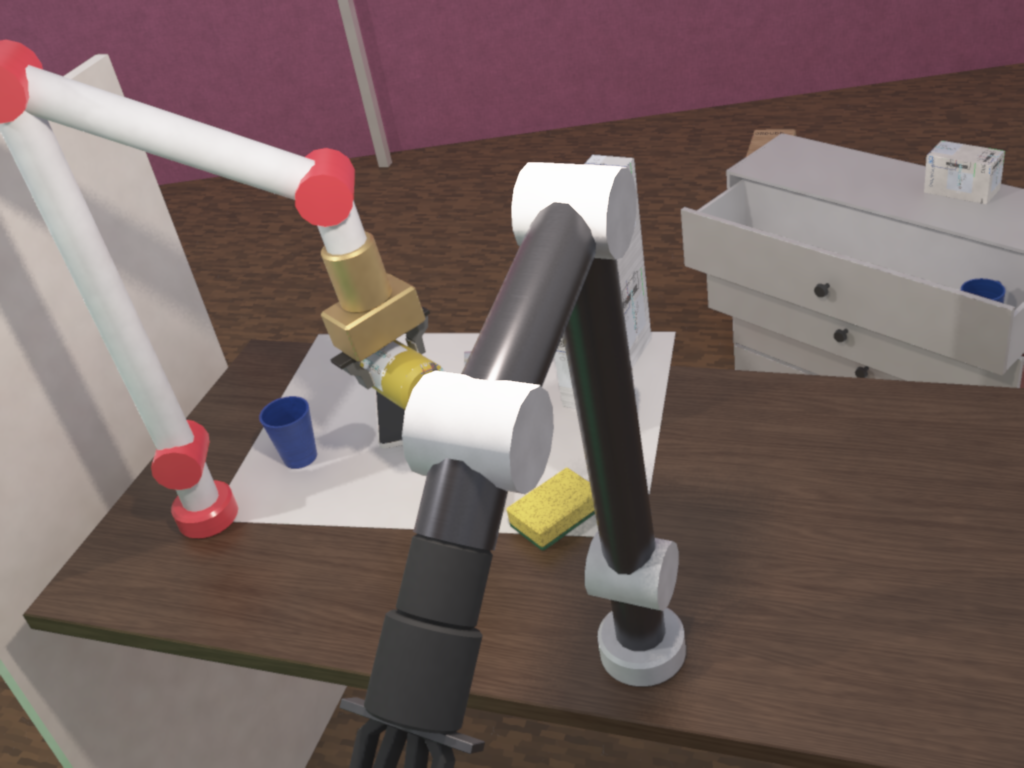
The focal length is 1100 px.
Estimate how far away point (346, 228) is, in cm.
117.4
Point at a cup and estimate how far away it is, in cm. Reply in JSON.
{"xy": [290, 430], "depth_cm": 142.8}
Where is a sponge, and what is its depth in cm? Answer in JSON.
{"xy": [552, 509], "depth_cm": 129.2}
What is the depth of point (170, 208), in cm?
438.5
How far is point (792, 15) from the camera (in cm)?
413.7
